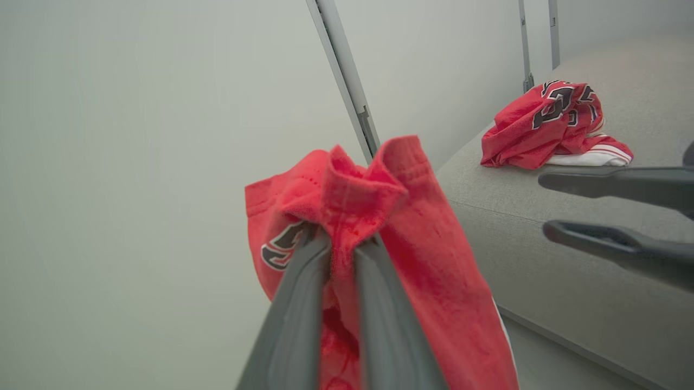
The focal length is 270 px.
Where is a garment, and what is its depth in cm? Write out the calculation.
Position in the image: (545, 130)
Edge pixels: (553, 81), (557, 163)
Apparent span = sqrt((557 - 553)^2 + (163 - 81)^2) = 82 px
Real span ≈ 13.6 cm
Distance from the camera = focal length * real span / apparent span = 270 * 13.6 / 82 = 44.8 cm
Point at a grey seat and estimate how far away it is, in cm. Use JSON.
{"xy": [618, 316], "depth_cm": 34.0}
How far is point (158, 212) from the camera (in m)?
0.51
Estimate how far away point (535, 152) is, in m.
0.44
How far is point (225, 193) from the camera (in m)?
0.58
